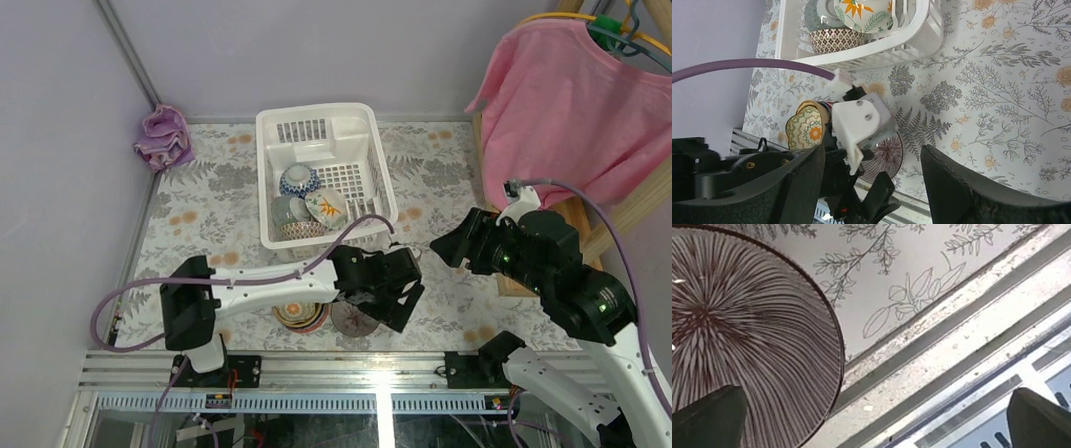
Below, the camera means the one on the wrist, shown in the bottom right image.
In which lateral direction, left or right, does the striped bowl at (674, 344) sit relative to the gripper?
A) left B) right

A

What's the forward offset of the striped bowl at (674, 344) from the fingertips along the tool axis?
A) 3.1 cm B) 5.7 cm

B

